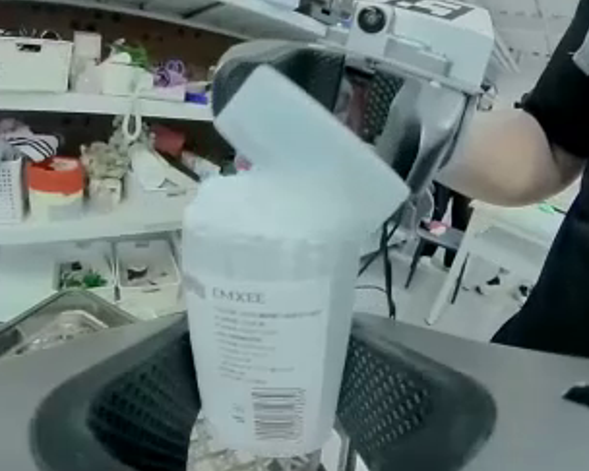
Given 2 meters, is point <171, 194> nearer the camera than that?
yes
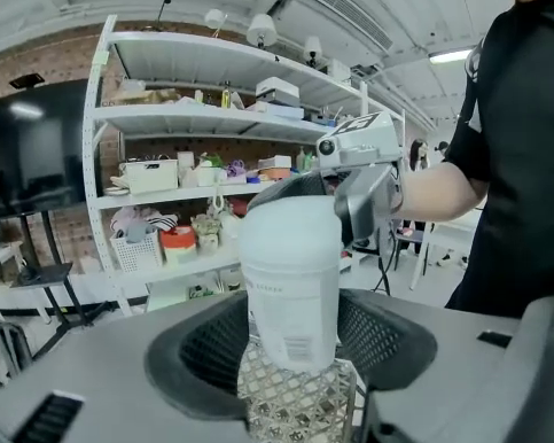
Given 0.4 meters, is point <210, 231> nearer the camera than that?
no
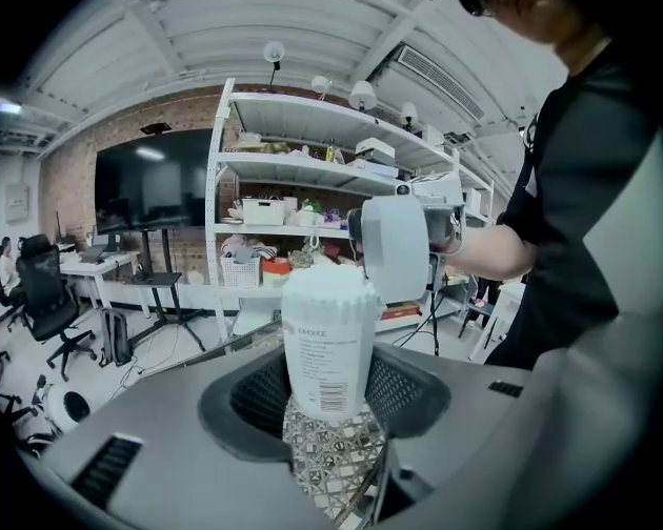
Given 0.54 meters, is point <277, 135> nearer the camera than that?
no
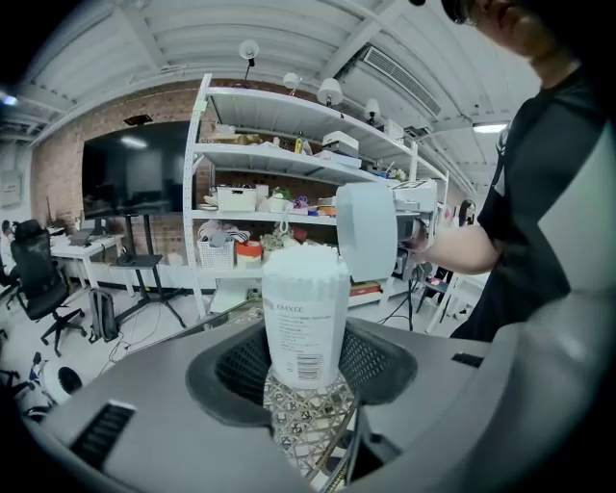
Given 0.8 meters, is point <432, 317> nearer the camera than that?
no
